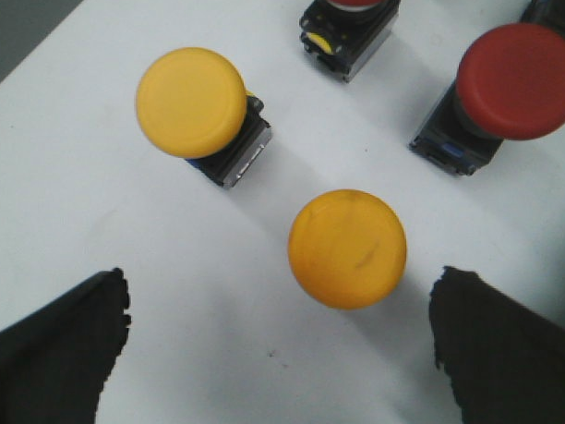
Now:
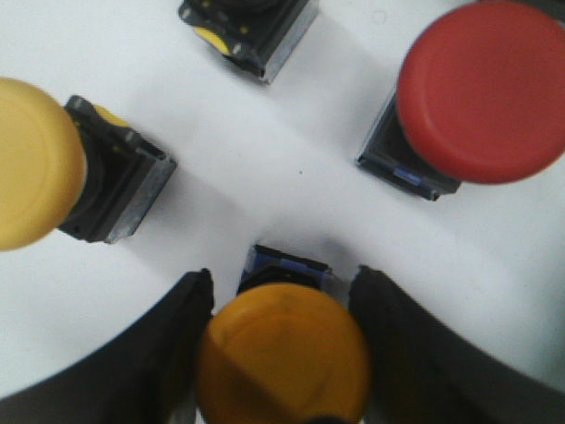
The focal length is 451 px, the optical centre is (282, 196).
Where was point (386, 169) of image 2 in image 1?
[436, 147]
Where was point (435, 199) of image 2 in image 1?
[471, 173]
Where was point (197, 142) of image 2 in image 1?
[288, 121]
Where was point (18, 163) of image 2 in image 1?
[209, 101]
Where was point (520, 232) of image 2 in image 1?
[535, 211]
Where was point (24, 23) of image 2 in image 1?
[168, 24]
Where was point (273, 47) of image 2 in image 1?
[361, 51]
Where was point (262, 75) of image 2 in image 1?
[348, 73]
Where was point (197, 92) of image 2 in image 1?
[292, 85]
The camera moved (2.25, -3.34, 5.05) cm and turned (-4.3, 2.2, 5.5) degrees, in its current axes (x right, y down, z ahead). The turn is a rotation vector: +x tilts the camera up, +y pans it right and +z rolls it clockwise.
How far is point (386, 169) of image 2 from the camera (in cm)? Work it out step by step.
Same point in image 1: (436, 147)
Lens distortion: small
With the camera's turn undone = (436, 147) rotated by (4.3, -2.2, -5.5) degrees = (412, 99)
Parallax in y = 99 - 169 = -70 px
Pixels from centre = 99 - 196 = -97 px
Depth = (focal length × move down - pixels from centre × move ahead) / parallax = (451 × (-3.34) - (-97) × 5.05) / (-70) = (-1506.34 - (-489.85)) / (-70) = -1016.49 / (-70) = 14.5 cm
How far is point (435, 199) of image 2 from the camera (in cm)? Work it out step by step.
Same point in image 1: (471, 173)
Lens distortion: small
With the camera's turn undone = (471, 173) rotated by (4.3, -2.2, -5.5) degrees = (448, 122)
Parallax in y = 122 - 199 = -77 px
Pixels from centre = 122 - 196 = -74 px
Depth = (focal length × move down - pixels from centre × move ahead) / parallax = (451 × (-3.34) - (-74) × 5.05) / (-77) = (-1506.34 - (-373.7)) / (-77) = -1132.64 / (-77) = 14.7 cm
